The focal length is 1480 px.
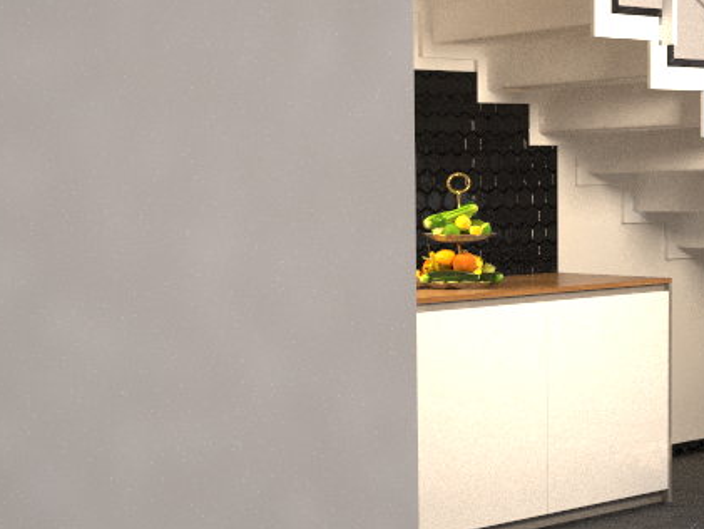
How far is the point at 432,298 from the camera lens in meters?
5.07

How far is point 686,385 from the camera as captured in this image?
6911 millimetres

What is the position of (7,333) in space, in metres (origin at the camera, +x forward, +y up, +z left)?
(0.33, -0.02, 0.08)

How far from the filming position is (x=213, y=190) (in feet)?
1.18

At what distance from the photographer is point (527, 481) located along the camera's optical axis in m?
5.39

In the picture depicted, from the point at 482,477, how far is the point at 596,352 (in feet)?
2.34

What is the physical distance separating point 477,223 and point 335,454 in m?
5.15

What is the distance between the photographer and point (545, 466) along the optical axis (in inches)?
214

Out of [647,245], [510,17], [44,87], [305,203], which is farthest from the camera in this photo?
[647,245]

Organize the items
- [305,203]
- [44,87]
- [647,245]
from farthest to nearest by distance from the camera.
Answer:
1. [647,245]
2. [305,203]
3. [44,87]

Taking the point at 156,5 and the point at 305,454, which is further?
the point at 305,454

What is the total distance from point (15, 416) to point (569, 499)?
534cm

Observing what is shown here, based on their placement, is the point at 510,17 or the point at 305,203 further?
the point at 510,17

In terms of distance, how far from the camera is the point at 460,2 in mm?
5684

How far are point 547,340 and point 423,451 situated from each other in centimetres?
69

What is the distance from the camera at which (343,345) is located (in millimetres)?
388

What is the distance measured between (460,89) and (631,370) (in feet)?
4.22

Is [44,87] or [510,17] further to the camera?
[510,17]

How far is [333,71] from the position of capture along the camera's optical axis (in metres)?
0.38

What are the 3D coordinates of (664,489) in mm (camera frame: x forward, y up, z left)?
(5905, -890, -1233)

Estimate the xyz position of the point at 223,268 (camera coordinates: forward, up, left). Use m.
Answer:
(0.36, 0.00, 0.03)

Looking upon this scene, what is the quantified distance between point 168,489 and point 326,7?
0.42 feet

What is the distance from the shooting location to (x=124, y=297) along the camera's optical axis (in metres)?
0.35
